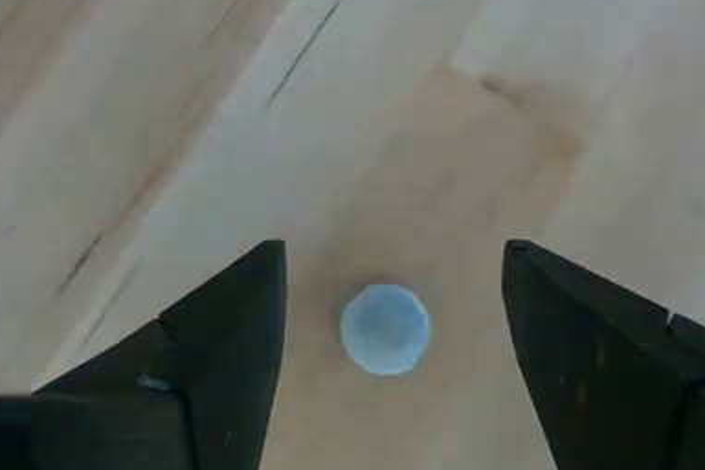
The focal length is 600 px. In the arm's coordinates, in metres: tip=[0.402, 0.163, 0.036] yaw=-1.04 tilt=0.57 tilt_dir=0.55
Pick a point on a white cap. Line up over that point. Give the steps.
White cap: pixel (384, 327)
Where the gripper would land: (398, 281)
Offset right in the image ~ -0.003 m
Offset up in the image ~ -0.011 m
Image right, in the arm's axes = (cos(yaw), sin(yaw)) = (cos(-1.04), sin(-1.04)) = (0.506, -0.862)
Image up, in the arm's axes = (-sin(yaw), cos(yaw)) = (0.862, 0.506)
Move = offset right * image right + offset up * image up = -0.003 * (0.506, -0.862) + (-0.011) * (0.862, 0.506) = (-0.011, -0.003) m
Target = tip + move = (0.402, 0.163) + (-0.011, -0.003) = (0.391, 0.160) m
Length of the move = sqrt((-0.011)**2 + (-0.003)**2) = 0.011 m
Lined up before the move (within 0.02 m)? 0.011 < 0.02, so yes
